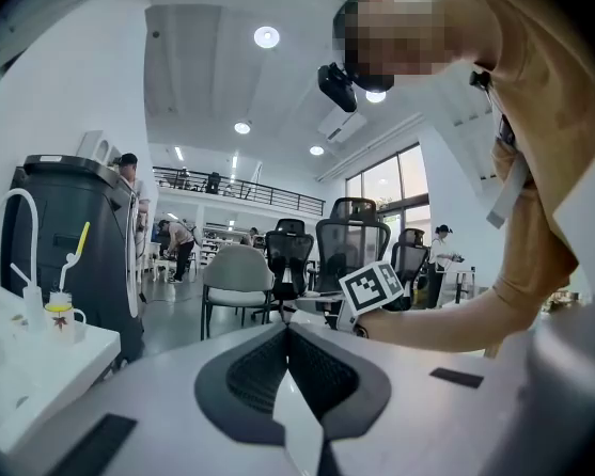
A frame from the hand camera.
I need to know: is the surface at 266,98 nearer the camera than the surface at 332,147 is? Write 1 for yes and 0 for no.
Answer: 1
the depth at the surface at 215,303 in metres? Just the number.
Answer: 0.94
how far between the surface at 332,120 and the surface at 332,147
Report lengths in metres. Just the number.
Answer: 1.34
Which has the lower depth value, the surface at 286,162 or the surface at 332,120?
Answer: surface at 332,120
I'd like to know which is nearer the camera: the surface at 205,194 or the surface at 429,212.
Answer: surface at 429,212
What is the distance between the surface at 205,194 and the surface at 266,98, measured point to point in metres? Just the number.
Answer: 3.57
